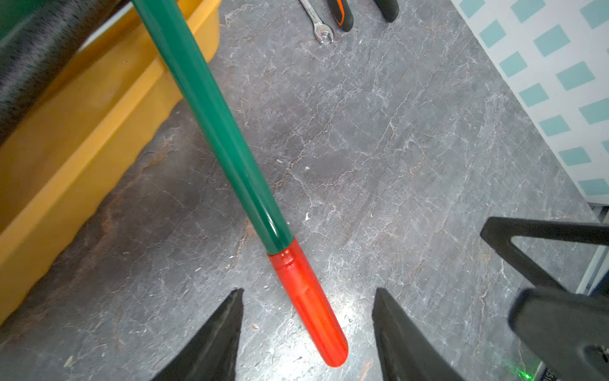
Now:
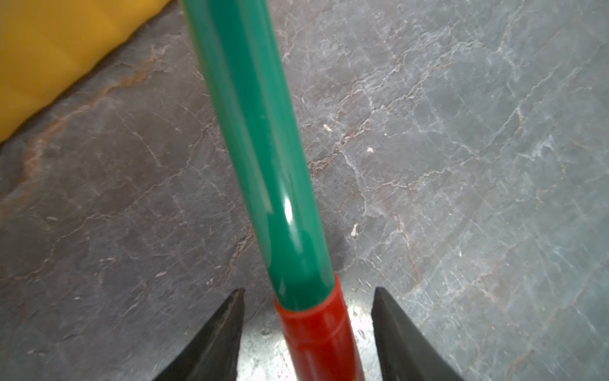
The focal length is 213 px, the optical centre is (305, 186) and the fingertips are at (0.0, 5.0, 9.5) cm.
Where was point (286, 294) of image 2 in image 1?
[271, 247]
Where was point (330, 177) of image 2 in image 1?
[286, 190]
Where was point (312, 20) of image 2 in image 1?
[257, 99]
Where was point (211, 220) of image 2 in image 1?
[221, 231]
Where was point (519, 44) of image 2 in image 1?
[384, 84]
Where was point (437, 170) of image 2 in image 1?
[349, 170]
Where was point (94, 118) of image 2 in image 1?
[138, 188]
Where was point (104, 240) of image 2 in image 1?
[160, 257]
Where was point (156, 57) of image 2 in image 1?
[167, 143]
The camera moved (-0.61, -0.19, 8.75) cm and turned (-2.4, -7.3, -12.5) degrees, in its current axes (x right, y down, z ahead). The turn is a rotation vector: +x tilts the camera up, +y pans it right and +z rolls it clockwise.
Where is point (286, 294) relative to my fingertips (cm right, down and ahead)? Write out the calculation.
Same point in image 1: (271, 247)
Lens distortion: small
Corrected for the turn = (271, 247) rotated by (2.4, 7.3, 12.5) degrees = (287, 231)
Disparity in y = 231 − 294 = -63 px
Pixels from centre = 231 − 186 = 45 px
Depth = (focal length × move down − pixels from centre × move ahead) / disparity = (213 × (-0.19) − 45 × 8.75) / (-63) = (-40.47 − 393.75) / (-63) = -434.22 / (-63) = 6.9 cm
Right of the camera ≈ -0.6 cm
Down from the camera ≈ 3.3 cm
Offset = (right, down, depth) − fingertips = (-0.6, 3.3, 6.9) − (0.0, 5.0, 9.5) = (-0.6, -1.7, -2.6) cm
If I closed now, would that point be between the fingertips? no
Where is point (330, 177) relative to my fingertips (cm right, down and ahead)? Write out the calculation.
Same point in image 1: (286, 190)
Lens distortion: small
Corrected for the turn = (286, 190) rotated by (2.4, 7.3, 12.5) degrees = (314, 180)
Disparity in x = 314 − 330 = -16 px
Pixels from centre = 314 − 305 = 9 px
Depth = (focal length × move right − pixels from centre × move ahead) / disparity = (213 × (-0.61) − 9 × 8.75) / (-16) = (-129.93 − 78.75) / (-16) = -208.68 / (-16) = 13.0 cm
Right of the camera = (x − centre x) × depth / focal length = (330 − 305) × 13.0 / 213 = 1.5 cm
Down from the camera = (y − centre y) × depth / focal length = (177 − 186) × 13.0 / 213 = -0.5 cm
Offset = (right, down, depth) − fingertips = (1.5, -0.5, 13.0) − (0.0, 5.0, 9.5) = (1.5, -5.5, 3.5) cm
If I closed now, would that point be between the fingertips? no
